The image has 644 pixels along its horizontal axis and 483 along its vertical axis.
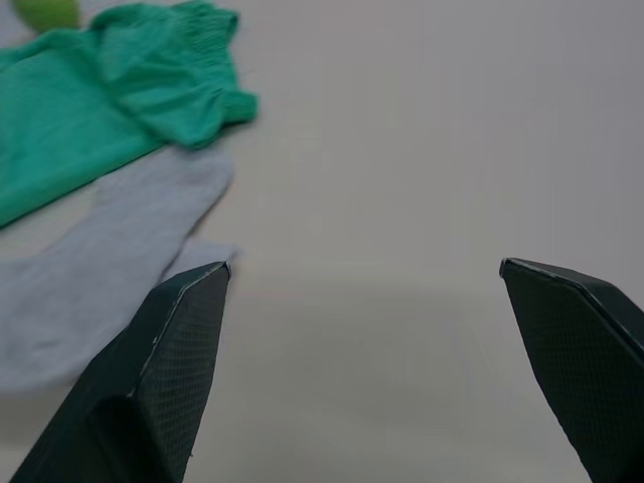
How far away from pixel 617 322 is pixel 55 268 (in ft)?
0.844

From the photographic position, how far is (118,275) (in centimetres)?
21.2

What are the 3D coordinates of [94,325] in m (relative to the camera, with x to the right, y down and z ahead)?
(-0.111, 0.042, 0.191)

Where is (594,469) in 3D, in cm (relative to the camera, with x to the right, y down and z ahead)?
(4.7, 4.0, 6.7)

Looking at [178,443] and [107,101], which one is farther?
[107,101]

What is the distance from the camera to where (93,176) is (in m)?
0.288

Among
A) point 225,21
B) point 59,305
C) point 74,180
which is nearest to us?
point 59,305

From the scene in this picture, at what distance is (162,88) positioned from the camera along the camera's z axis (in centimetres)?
31.1

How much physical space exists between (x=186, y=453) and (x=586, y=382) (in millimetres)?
72

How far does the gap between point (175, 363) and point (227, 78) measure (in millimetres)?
328

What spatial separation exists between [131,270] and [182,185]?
0.243ft

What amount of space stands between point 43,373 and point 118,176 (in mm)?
157

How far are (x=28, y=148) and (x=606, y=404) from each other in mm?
395

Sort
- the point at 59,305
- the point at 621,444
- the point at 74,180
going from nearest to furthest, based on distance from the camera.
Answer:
1. the point at 621,444
2. the point at 59,305
3. the point at 74,180

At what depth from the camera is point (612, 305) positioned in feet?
0.219

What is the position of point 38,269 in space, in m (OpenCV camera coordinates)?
(-0.164, 0.017, 0.226)

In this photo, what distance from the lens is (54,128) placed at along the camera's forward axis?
335 millimetres

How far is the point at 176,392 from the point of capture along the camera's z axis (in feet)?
0.216

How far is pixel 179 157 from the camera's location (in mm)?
289

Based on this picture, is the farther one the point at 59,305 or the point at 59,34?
the point at 59,34

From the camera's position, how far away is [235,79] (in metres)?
0.348

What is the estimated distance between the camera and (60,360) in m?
0.181

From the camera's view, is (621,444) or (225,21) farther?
(225,21)
